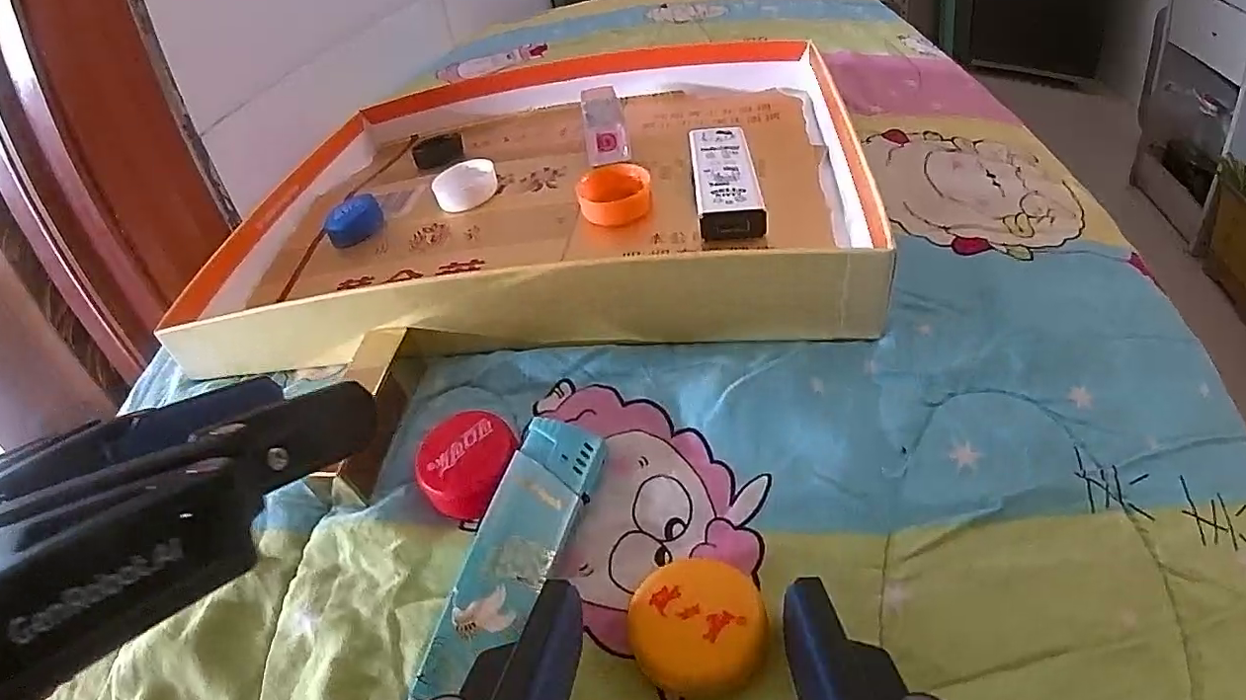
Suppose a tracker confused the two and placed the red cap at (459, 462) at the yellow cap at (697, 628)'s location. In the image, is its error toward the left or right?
right
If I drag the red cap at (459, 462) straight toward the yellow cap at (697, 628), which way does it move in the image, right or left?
right
